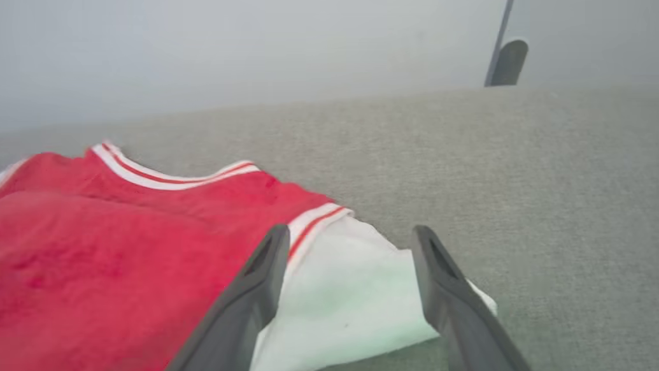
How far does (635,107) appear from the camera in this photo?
0.822 feet

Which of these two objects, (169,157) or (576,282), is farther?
(169,157)

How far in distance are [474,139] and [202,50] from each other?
0.392 metres

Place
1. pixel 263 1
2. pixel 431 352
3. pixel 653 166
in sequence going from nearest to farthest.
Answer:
pixel 431 352, pixel 653 166, pixel 263 1

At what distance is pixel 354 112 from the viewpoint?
11.47 inches

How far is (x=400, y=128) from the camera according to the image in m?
0.268

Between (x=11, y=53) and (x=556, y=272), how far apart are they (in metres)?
0.719

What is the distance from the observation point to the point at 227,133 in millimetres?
299

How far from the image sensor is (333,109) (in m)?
0.300

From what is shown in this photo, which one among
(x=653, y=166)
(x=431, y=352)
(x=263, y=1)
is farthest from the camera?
(x=263, y=1)

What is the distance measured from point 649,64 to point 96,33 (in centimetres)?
82.8

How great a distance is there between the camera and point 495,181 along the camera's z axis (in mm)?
220

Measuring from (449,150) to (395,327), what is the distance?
0.150 m

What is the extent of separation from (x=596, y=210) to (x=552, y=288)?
70 mm

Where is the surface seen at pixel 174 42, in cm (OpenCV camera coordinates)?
(-21.4, -19.8, 45.2)

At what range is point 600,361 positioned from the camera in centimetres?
14.5

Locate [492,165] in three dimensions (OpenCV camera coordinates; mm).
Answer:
(122, -15, 230)

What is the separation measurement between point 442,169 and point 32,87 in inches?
25.61

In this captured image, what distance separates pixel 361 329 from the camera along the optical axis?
0.147 meters

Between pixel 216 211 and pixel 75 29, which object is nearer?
pixel 216 211

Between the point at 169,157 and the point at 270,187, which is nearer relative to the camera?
the point at 270,187

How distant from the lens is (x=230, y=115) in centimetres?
32.2

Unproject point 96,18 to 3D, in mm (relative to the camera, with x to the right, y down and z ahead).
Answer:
(-308, -220, 430)
